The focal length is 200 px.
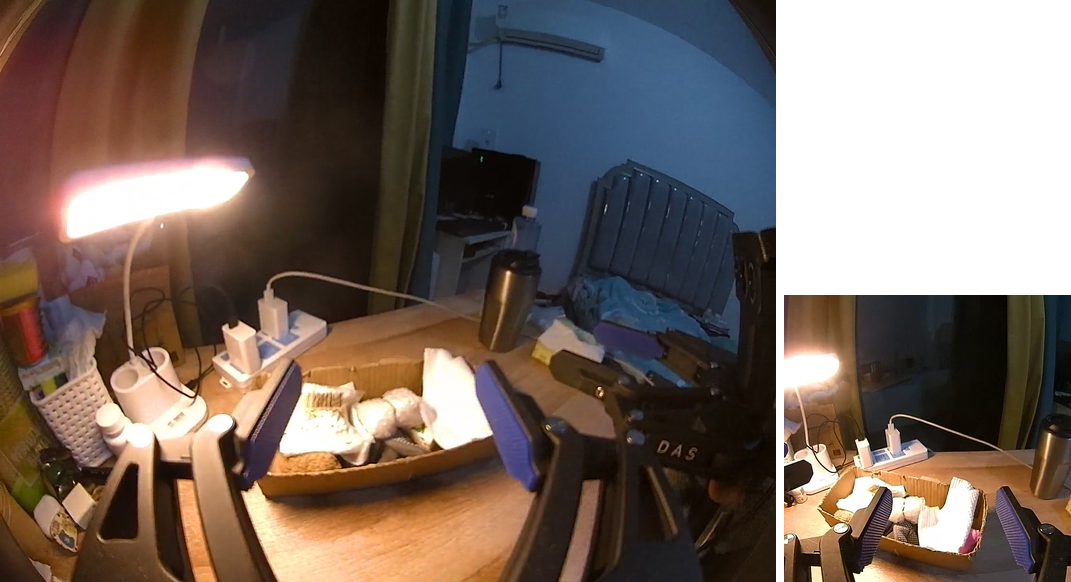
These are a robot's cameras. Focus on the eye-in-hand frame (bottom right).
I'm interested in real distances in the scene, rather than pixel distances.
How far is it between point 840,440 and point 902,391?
1.262 feet

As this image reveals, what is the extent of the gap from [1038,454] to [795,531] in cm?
50.6

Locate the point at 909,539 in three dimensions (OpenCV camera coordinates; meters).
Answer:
(-0.030, 0.156, 0.276)

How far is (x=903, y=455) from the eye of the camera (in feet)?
1.625

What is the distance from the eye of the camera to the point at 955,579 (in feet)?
0.754

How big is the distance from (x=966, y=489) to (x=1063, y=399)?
41.47 inches

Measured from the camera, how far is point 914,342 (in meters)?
0.761

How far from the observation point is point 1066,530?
10.44 inches

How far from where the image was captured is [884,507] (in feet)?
0.363

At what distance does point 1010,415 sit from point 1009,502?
2.887ft

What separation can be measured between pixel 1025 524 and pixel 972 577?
0.732 feet

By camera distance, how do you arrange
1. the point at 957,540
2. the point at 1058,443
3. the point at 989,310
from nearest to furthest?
the point at 957,540
the point at 1058,443
the point at 989,310

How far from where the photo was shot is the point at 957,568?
9.28 inches

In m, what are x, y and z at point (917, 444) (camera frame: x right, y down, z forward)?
(-0.027, 0.016, 0.543)

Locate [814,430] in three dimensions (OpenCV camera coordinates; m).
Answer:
(-0.294, -0.019, 0.448)

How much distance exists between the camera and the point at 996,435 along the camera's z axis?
3.322 feet

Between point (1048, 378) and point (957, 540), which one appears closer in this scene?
point (957, 540)

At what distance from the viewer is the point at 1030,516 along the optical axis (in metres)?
0.084

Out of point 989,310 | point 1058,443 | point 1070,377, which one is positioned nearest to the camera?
point 1058,443

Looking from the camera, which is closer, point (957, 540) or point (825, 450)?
point (957, 540)

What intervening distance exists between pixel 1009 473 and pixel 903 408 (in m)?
0.540

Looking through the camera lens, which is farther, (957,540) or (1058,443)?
(1058,443)

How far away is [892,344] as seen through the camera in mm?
729
